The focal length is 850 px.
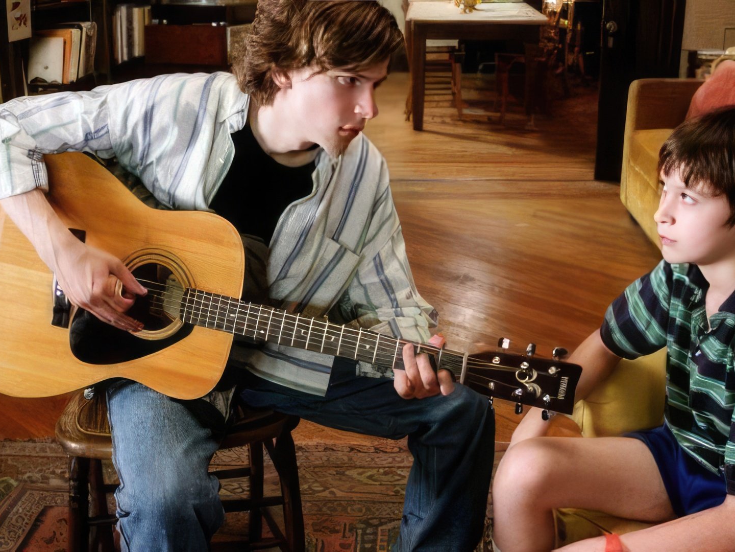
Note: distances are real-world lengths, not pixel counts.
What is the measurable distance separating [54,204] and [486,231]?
276cm

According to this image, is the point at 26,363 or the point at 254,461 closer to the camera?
the point at 26,363

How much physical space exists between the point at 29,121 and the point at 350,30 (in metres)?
0.56

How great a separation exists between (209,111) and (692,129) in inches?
31.2

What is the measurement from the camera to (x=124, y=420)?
1341 mm

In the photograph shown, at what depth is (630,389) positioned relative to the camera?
1.47 meters

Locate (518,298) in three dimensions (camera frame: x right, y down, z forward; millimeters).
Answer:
(590, 89, 3277)

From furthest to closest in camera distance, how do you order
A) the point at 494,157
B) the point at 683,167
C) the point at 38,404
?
the point at 494,157
the point at 38,404
the point at 683,167

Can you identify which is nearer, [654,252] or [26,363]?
[26,363]

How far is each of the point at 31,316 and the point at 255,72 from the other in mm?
546

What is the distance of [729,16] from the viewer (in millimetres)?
3901

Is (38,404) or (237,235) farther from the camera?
(38,404)

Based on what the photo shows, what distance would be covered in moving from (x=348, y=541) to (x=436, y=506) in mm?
484

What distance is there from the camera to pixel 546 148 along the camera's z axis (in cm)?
498

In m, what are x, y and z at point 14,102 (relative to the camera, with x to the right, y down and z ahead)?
(-0.60, -0.29, 1.47)

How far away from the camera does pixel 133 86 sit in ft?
4.79

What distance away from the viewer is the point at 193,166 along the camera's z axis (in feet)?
4.77

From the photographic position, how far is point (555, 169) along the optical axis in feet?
15.8

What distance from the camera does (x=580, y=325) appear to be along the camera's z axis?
3030mm

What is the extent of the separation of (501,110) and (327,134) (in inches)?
152

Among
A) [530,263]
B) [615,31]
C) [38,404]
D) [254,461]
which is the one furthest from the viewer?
[615,31]

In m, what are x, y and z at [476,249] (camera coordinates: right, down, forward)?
(0.49, -0.12, 3.77)

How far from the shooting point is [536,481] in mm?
1277
